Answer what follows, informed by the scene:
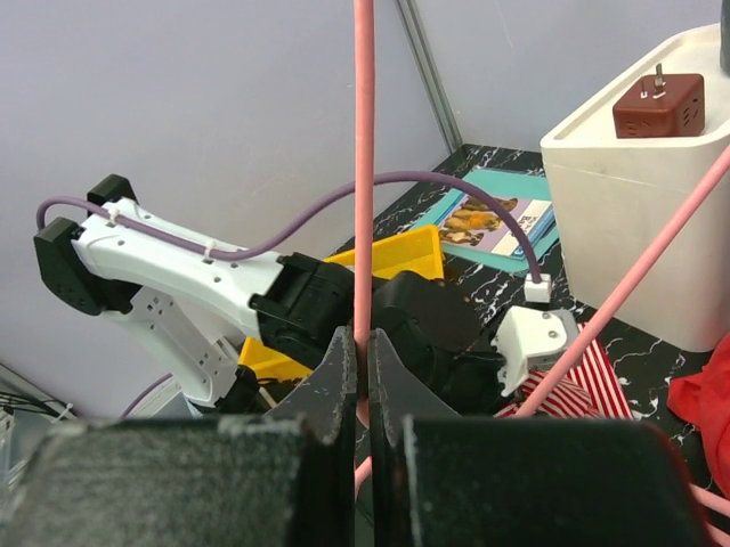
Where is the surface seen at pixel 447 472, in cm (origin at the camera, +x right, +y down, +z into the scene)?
(0.6, 1.4, 3.1)

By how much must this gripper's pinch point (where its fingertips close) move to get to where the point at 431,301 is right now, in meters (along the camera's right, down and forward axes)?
(0.045, -0.003, 0.163)

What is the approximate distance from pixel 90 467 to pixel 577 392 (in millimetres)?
582

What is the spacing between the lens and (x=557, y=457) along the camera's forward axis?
32mm

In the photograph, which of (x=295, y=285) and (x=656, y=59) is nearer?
(x=295, y=285)

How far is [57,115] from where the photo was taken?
680 mm

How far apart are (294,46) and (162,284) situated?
2.117 feet

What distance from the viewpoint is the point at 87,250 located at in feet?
1.244

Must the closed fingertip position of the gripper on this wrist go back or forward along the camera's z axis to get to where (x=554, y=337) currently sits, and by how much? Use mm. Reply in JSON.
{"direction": "forward", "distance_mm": 180}

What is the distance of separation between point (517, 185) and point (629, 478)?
3.099 ft

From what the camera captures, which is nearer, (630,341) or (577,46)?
(630,341)

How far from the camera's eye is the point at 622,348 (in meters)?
0.564

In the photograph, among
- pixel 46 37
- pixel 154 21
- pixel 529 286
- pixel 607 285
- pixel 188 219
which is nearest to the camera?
pixel 529 286

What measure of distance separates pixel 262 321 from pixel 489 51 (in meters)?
0.786

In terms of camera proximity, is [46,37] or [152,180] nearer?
[46,37]

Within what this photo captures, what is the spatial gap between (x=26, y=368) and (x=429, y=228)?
0.745m

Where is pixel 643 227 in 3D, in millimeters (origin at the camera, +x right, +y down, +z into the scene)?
(285, -53, 460)

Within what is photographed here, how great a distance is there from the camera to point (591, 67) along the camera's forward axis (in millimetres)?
750

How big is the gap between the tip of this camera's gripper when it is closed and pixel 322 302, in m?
0.207

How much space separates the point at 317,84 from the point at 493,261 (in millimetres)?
499

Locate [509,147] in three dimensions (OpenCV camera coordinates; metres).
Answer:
(0.325, -0.304, 1.033)

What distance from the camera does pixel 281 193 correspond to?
92.6cm

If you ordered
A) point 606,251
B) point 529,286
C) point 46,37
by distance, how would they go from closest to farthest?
point 529,286
point 606,251
point 46,37

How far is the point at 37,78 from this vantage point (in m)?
0.653

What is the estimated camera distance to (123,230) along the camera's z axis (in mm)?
386

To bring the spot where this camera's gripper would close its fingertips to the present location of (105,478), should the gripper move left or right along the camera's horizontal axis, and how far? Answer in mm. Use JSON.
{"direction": "left", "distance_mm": 17}

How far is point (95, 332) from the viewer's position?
80.4 centimetres
